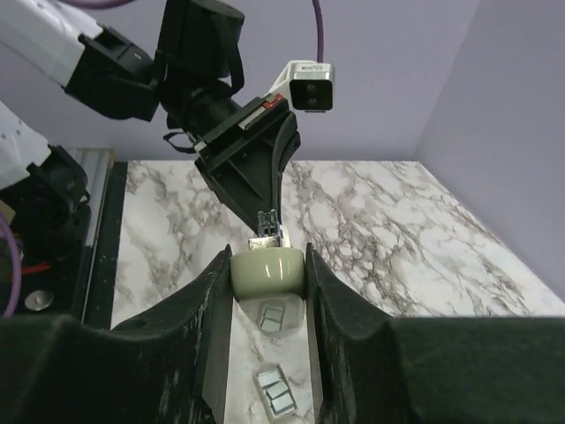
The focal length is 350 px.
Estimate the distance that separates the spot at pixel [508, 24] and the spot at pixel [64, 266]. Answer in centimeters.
Somewhere around 88.0 cm.
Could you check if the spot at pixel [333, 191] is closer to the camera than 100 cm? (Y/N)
Y
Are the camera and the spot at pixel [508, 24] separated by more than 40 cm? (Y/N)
Y
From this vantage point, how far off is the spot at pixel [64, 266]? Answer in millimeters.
Maybe 462 mm.
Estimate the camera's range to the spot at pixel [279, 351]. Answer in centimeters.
Around 43.0 cm.
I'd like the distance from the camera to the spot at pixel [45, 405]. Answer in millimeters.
Its depth is about 36 mm.
